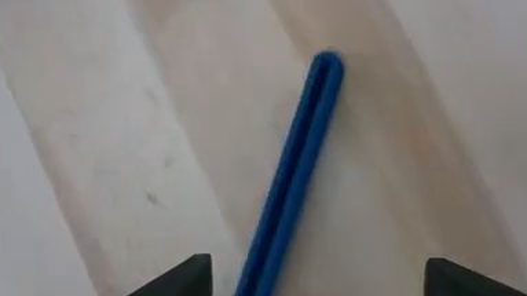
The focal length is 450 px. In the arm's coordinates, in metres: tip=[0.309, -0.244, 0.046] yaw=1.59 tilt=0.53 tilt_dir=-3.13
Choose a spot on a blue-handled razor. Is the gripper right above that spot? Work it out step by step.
Blue-handled razor: at (282, 241)
Going straight down, the gripper lands at: (314, 275)
Offset right in the picture ~ -0.010 m
Offset up in the picture ~ 0.009 m
Picture right, in the arm's axes = (cos(yaw), sin(yaw)) = (cos(1.59), sin(1.59)) = (-0.019, 1.000)
Picture up, in the arm's axes = (-sin(yaw), cos(yaw)) = (-1.000, -0.019)
Move = offset right * picture right + offset up * picture up = -0.010 * (-0.019, 1.000) + 0.009 * (-1.000, -0.019) = (-0.009, -0.010) m
Goal = tip + move = (0.309, -0.244) + (-0.009, -0.010) = (0.300, -0.254) m
Distance to move = sqrt((-0.009)**2 + (-0.010)**2) = 0.013 m
Lined up (within 0.02 m)? 0.013 < 0.02, so yes
